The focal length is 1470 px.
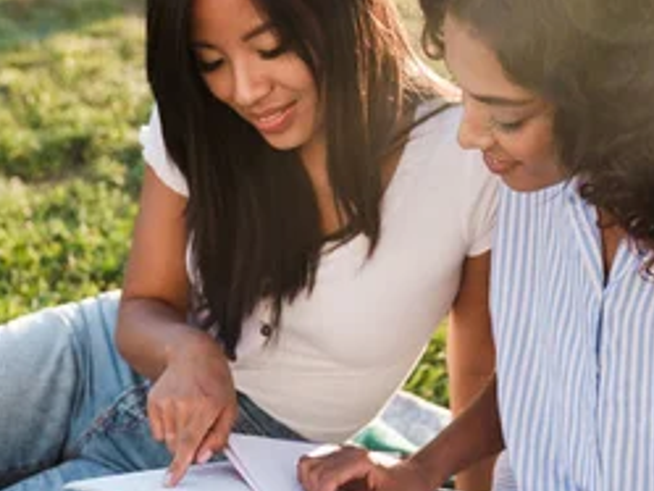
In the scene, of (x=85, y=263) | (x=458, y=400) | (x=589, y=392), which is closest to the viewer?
(x=589, y=392)

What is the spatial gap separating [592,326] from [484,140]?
0.38 meters

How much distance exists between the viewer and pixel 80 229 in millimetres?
4855

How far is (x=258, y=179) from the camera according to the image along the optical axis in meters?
3.02

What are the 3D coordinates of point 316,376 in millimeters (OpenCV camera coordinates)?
(-22, 273, 3068)

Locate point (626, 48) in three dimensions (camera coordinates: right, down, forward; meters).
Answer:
(0.44, -0.29, 2.29)

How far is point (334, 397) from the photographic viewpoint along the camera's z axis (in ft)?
10.1

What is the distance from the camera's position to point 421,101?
2.99 meters

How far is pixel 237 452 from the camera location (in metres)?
2.73

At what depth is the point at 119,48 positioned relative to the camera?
6920 mm

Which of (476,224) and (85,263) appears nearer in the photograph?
(476,224)

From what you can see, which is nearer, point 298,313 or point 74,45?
point 298,313

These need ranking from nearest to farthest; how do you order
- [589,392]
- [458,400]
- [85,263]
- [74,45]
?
1. [589,392]
2. [458,400]
3. [85,263]
4. [74,45]

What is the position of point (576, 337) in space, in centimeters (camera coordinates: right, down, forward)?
(43, 16, 262)

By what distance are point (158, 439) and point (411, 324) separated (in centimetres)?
57

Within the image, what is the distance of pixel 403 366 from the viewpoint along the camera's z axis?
310cm

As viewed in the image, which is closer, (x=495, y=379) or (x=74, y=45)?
(x=495, y=379)

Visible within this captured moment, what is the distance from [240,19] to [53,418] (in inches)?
39.1

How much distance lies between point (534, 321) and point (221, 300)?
0.68 metres

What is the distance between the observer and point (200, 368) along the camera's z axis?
2.83 metres

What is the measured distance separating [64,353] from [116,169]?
2.37 meters

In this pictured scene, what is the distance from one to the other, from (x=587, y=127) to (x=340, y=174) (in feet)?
2.20

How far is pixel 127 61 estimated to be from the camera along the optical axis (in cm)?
673
